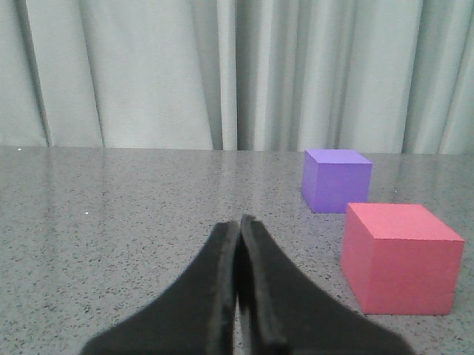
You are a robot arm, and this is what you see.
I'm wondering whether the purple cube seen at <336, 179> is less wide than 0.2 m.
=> Yes.
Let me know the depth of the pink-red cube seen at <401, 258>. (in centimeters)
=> About 24.1 cm.
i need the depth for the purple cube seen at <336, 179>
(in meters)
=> About 0.401 m.
